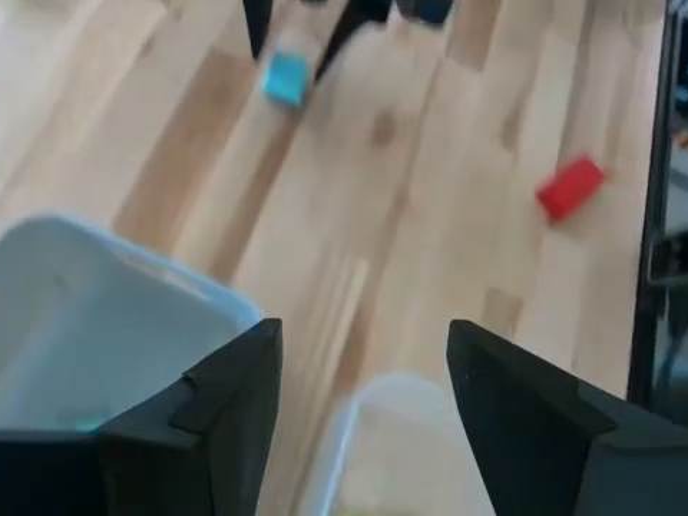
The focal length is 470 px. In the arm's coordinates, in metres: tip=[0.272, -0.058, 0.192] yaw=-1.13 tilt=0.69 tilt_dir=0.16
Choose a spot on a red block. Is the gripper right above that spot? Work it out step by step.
Red block: at (575, 184)
Going straight down, the gripper lands at: (278, 387)
Offset right in the image ≈ 0.236 m
Offset up in the image ≈ 0.163 m
Image right, in the arm's axes = (cos(yaw), sin(yaw)) = (cos(-1.13), sin(-1.13)) = (0.427, -0.904)
Image up, in the arm's axes = (-sin(yaw), cos(yaw)) = (0.904, 0.427)
Move = offset right × image right + offset up × image up = 0.236 × (0.427, -0.904) + 0.163 × (0.904, 0.427) = (0.248, -0.144) m
Target = tip + move = (0.272, -0.058) + (0.248, -0.144) = (0.520, -0.202) m
Distance to move = √(0.248² + (-0.144)²) = 0.287 m
Lined up (within 0.02 m)? 0.287 ≥ 0.02, so no
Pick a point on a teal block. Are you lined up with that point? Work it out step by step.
Teal block: at (285, 80)
Going straight down, the gripper lands at: (278, 387)
Offset right in the image ≈ -0.005 m
Offset up in the image ≈ 0.220 m
Image right, in the arm's axes = (cos(yaw), sin(yaw)) = (cos(-1.13), sin(-1.13)) = (0.427, -0.904)
Image up, in the arm's axes = (-sin(yaw), cos(yaw)) = (0.904, 0.427)
Move = offset right × image right + offset up × image up = -0.005 × (0.427, -0.904) + 0.220 × (0.904, 0.427) = (0.197, 0.098) m
Target = tip + move = (0.272, -0.058) + (0.197, 0.098) = (0.469, 0.040) m
Distance to move = √(0.197² + 0.098²) = 0.220 m
Lined up (within 0.02 m)? 0.220 ≥ 0.02, so no
